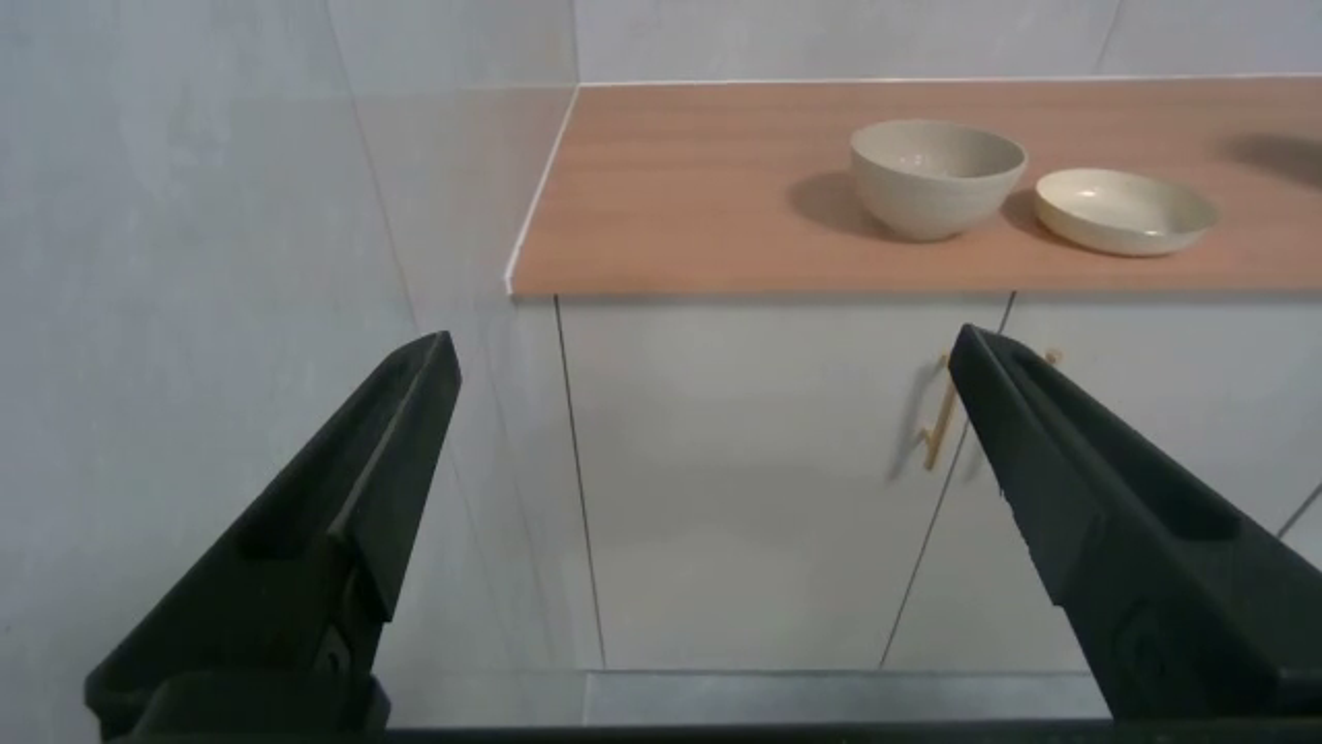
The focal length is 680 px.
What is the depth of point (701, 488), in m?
0.731
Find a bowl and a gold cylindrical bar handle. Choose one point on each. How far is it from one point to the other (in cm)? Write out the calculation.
Bowl: pixel (947, 193), depth ≈ 52.8 cm
Gold cylindrical bar handle: pixel (934, 435), depth ≈ 66.0 cm
Offset in the image plane ≈ 20.6 cm
Depth offset = 66.0 − 52.8 = 13.2 cm
Distance = √(offset in the image plane² + depth offset²) = √(20.6² + 13.2²) = 24.5 cm
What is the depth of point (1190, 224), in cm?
57.1
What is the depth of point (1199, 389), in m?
0.647
